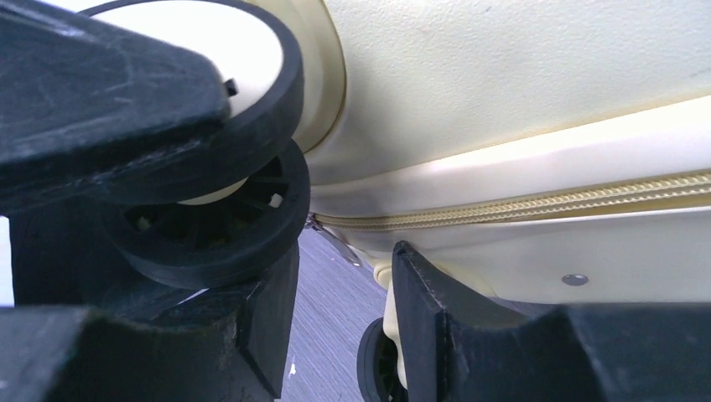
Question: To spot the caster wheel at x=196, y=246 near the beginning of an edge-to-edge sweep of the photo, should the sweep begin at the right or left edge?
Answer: left

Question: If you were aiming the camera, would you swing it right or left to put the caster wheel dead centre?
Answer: left

